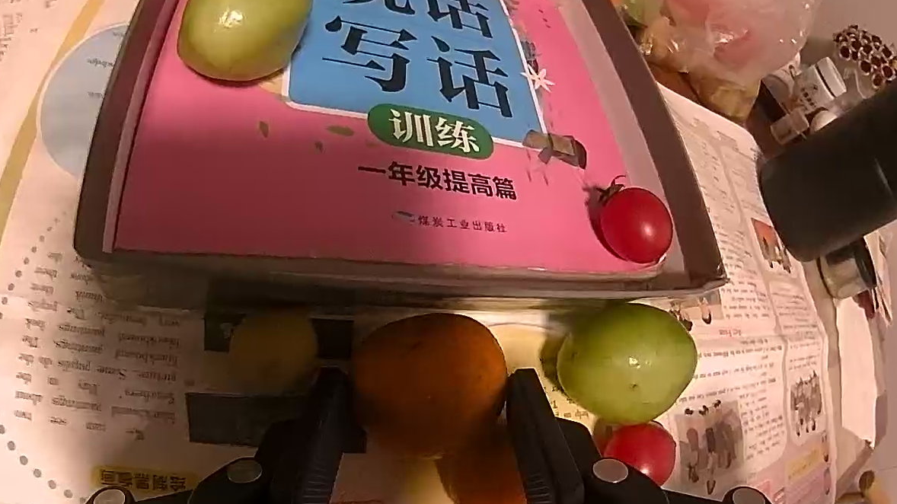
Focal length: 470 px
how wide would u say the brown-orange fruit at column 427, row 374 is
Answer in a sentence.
A grasp on the brown-orange fruit at column 427, row 374 requires a jaw opening of about 35mm.
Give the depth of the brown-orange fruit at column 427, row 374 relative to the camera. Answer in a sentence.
The distance between the lens and the brown-orange fruit at column 427, row 374 is 100mm.
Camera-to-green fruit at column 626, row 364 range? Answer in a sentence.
Relative to the camera, the green fruit at column 626, row 364 sits at a depth of 137mm.
